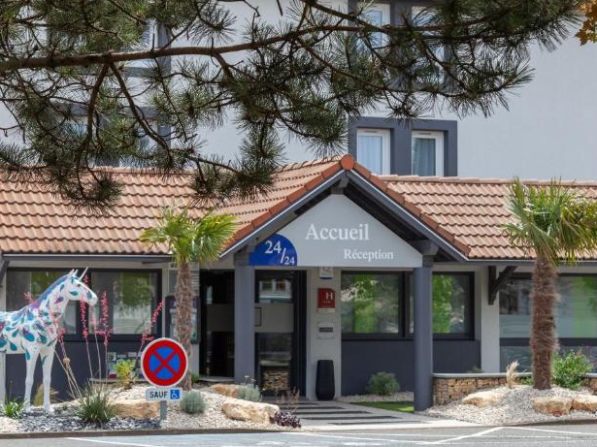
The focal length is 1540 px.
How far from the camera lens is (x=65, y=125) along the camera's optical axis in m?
12.5

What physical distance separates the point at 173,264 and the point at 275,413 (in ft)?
14.0

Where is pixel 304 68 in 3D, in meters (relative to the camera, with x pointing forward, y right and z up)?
(11.05, 0.04, 1.11)

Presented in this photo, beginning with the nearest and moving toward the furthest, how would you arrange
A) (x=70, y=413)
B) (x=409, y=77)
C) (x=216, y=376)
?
(x=409, y=77)
(x=70, y=413)
(x=216, y=376)

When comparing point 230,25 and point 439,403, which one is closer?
point 230,25

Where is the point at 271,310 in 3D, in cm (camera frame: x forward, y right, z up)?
(2888, -51, -164)

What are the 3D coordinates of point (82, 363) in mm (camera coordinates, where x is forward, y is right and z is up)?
(27021, -3769, -2448)

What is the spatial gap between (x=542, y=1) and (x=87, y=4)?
3.56 meters

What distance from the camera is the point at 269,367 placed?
28.8 metres

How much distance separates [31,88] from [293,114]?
2.11 m

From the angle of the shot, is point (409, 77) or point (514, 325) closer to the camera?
point (409, 77)

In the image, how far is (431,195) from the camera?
30.0 m

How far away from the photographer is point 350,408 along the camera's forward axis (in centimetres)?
2668

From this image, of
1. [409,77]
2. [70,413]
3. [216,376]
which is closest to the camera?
[409,77]

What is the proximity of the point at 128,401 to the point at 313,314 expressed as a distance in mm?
6771

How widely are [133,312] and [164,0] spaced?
16588 mm

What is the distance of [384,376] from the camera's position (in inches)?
1135

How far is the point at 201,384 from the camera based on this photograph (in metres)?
25.8

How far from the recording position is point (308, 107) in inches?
441

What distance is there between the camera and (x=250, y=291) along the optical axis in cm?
2560

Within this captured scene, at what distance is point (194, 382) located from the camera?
26.0 metres

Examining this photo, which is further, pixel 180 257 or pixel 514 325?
pixel 514 325

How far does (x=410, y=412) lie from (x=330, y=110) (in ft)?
51.0
